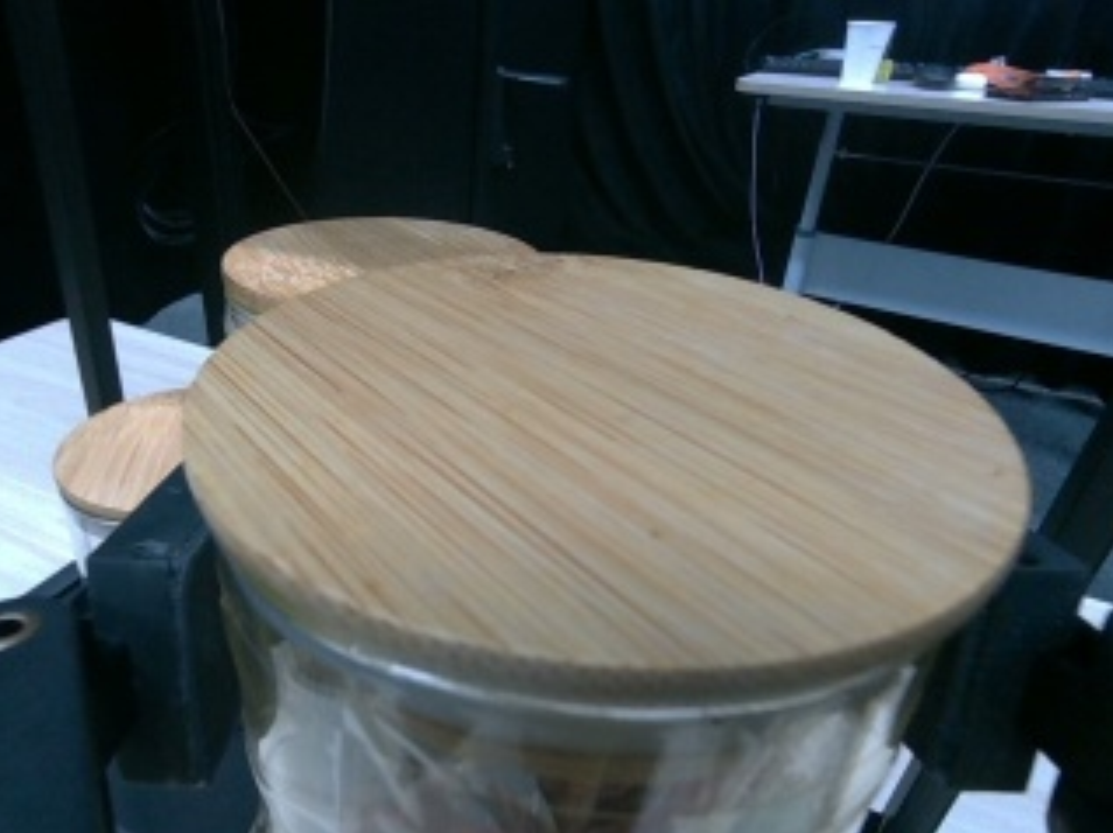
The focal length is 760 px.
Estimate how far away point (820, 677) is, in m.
0.050
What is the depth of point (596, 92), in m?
1.916
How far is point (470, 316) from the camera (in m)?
0.089
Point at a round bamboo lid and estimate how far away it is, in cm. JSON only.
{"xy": [117, 456], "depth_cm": 20.7}
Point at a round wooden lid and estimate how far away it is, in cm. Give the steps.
Position in the image: (582, 477)
Endpoints: (187, 441), (1027, 517)
Span in pixels = √((1027 − 187)² + (517 − 441)²) = 843 px
True span ≈ 7.1 cm
Distance = focal length × true span ÷ span in pixels = 760 × 7.1 ÷ 843 = 6.4 cm
